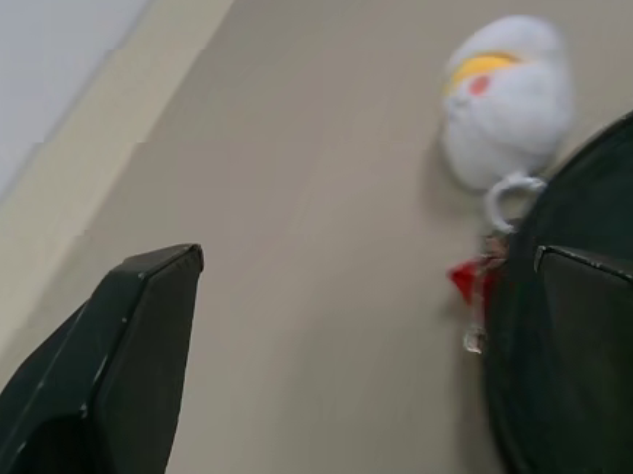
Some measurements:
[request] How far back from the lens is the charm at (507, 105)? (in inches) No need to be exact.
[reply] 8 inches, roughly.
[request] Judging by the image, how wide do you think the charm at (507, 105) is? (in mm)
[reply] About 50 millimeters.
